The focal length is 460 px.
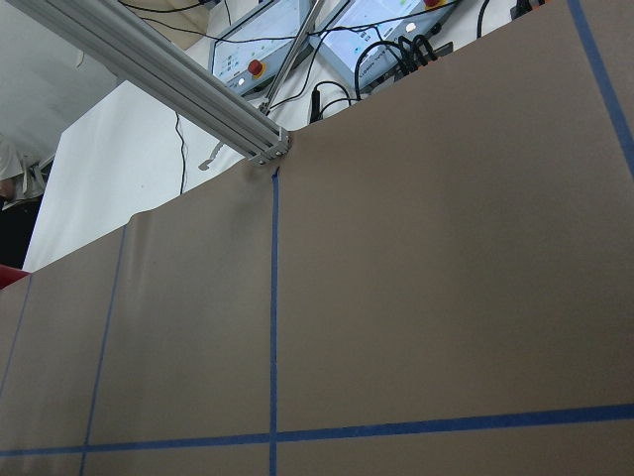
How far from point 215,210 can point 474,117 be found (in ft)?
1.347

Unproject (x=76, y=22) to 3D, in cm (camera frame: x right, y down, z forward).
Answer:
(-24.1, -21.4, 45.6)

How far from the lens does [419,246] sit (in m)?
0.471

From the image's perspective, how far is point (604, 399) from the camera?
33.1cm

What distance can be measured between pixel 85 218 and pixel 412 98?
3.502 feet

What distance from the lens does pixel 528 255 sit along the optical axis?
1.314 ft

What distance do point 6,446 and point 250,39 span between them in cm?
96.0

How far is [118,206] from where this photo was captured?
1182mm

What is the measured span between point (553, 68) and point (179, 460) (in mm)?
616

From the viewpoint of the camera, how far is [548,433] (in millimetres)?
346

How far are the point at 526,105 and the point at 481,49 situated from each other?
10.1 cm

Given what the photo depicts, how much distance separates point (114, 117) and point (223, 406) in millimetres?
1149

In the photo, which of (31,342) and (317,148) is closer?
(317,148)

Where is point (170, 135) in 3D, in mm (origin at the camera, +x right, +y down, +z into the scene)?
(-366, -251, 1137)

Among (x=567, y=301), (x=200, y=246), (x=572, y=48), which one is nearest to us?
(x=567, y=301)

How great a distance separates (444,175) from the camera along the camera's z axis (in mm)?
482

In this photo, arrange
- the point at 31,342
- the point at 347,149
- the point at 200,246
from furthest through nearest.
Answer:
the point at 31,342
the point at 200,246
the point at 347,149

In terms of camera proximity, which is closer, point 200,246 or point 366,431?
point 366,431

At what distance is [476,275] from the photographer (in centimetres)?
42.3

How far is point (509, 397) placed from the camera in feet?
1.215

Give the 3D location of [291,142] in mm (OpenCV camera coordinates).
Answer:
(-38, -134, 650)

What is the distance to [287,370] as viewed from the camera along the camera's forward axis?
0.521m

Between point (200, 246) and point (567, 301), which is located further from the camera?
point (200, 246)
